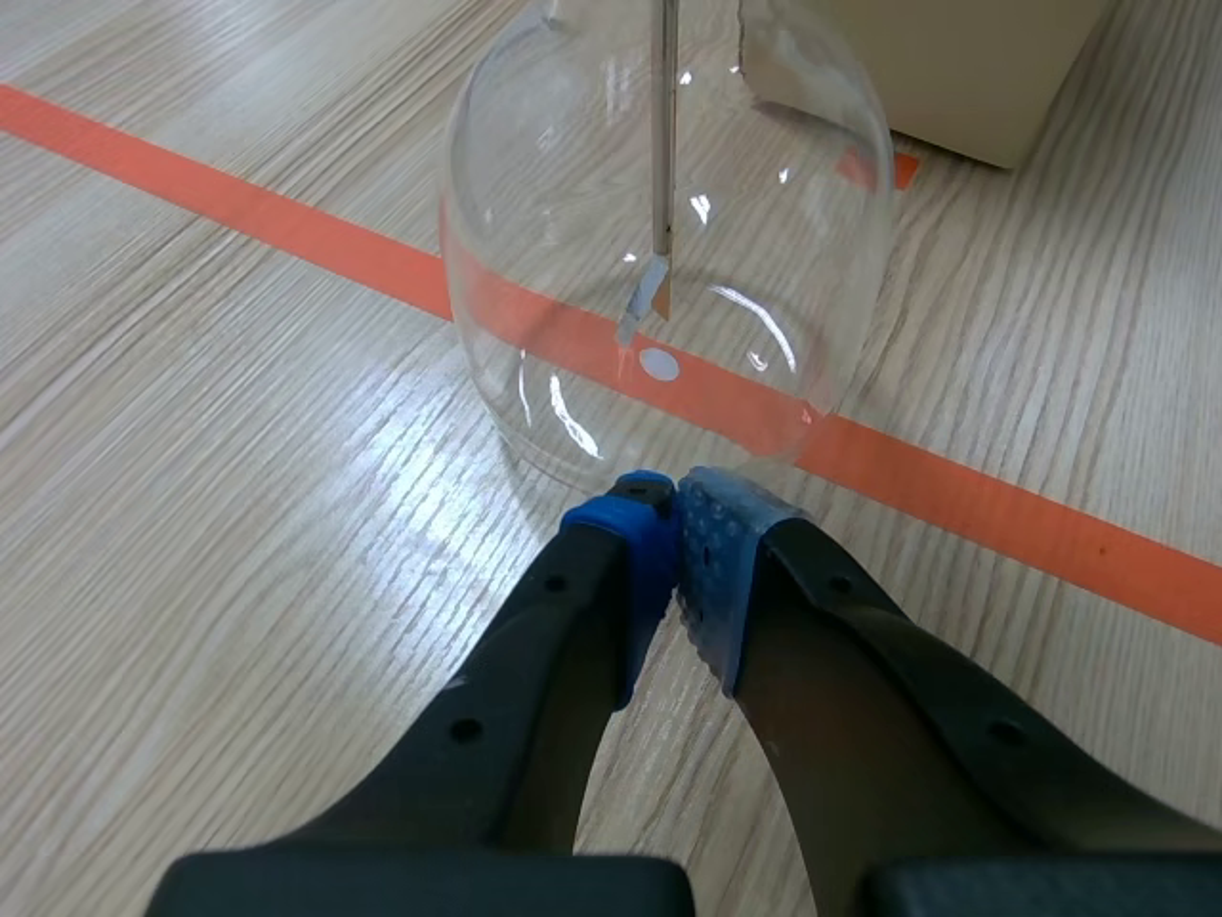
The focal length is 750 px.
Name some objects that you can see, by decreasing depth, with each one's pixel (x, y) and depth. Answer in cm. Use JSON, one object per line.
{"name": "cardboard box", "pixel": [976, 79], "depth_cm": 22.8}
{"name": "orange tape strip", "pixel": [1173, 587], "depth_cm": 16.9}

